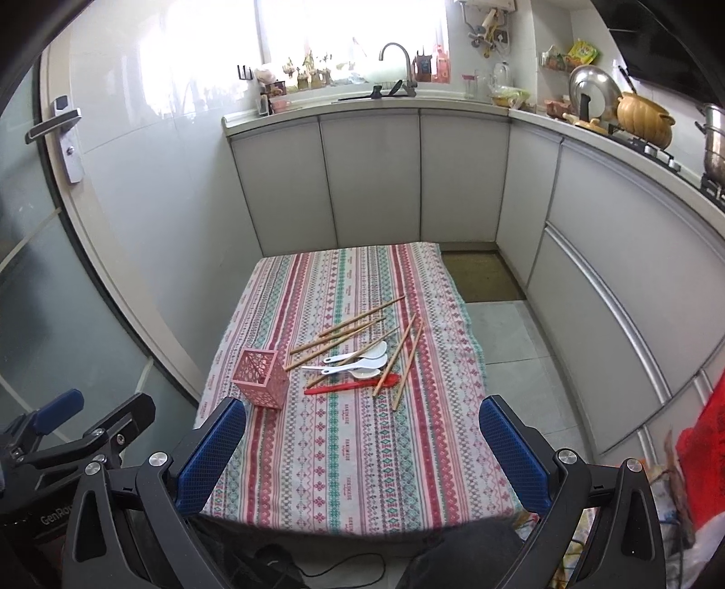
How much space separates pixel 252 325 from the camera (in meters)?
0.691

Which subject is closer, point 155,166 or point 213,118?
point 155,166

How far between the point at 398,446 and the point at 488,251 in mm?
1270

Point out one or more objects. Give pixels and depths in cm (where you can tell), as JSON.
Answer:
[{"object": "red bag", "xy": [702, 453]}, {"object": "pink lattice utensil basket", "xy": [263, 378]}, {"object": "striped tablecloth", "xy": [362, 444], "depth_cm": 45.9}, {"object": "red spoon", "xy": [351, 385], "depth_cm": 54.0}, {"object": "tap", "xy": [408, 68]}]

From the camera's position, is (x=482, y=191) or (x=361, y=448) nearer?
(x=361, y=448)

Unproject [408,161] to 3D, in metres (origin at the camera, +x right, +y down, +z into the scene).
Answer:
(0.190, -0.666, 1.043)

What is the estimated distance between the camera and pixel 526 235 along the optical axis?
0.986 meters

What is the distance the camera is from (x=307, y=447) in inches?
18.10

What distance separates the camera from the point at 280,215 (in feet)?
4.028

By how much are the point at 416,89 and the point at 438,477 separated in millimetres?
1774

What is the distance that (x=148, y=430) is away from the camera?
1.359ft

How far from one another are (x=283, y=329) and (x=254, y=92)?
139.5cm

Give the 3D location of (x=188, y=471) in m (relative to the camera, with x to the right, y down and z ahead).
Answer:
(-0.056, 0.049, 0.066)

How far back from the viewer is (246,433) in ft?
1.575

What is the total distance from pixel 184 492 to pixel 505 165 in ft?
4.594

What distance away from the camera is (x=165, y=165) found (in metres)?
0.585

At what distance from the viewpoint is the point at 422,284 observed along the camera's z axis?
29.28 inches
